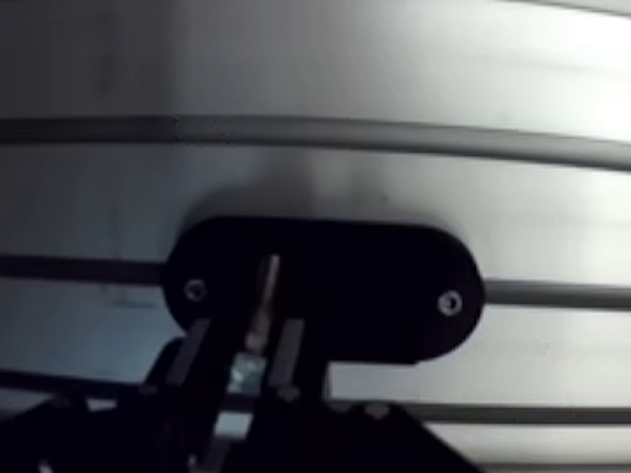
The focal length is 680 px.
[request] What depth would a depth sensor at the camera report for the surface at (609, 83) (centimeters)?
[reply] roughly 19.1 cm
[request] Can you tell how far the surface at (501, 354) is from the camera (centimeters)?
[reply] roughly 22.7 cm
[request] What's the length of the vector from the surface at (190, 88) to the surface at (501, 354) (centimeters)?
[reply] roughly 13.7 cm
[request] Find the distance between the surface at (195, 127) and the surface at (394, 30). Answer in centimeters.
[reply] roughly 6.9 cm
